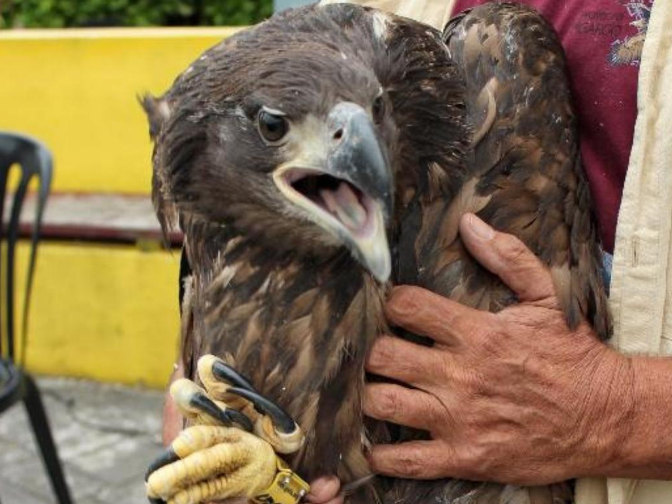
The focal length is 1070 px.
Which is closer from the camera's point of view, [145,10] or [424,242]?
[424,242]

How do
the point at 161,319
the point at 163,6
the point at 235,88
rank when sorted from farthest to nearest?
the point at 163,6, the point at 161,319, the point at 235,88

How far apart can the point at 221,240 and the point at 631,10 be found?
785 mm

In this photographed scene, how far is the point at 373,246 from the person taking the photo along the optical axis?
56.8 inches

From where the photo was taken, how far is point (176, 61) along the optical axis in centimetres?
647

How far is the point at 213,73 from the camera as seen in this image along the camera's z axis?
1604 mm

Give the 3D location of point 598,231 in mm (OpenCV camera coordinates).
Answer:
(455, -36, 1850)

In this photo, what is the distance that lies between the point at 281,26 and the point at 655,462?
2.99ft

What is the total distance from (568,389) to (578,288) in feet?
0.56

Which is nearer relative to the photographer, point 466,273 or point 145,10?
point 466,273

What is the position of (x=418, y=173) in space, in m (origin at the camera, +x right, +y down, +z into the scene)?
(0.13, -0.13, 1.75)

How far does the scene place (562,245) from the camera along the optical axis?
70.8 inches

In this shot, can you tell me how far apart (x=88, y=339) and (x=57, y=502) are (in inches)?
77.4

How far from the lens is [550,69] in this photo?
71.4 inches

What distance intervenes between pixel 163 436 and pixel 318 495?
63 cm

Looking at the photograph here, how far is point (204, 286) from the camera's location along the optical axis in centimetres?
188

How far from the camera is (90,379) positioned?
259 inches

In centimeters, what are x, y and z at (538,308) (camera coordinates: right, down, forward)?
(33, 9, 176)

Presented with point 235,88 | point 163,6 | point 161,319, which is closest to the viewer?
point 235,88

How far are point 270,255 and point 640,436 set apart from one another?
658mm

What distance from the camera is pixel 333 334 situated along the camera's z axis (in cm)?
177

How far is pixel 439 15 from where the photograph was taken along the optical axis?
2.09 metres

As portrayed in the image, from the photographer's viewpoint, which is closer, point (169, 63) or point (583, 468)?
point (583, 468)
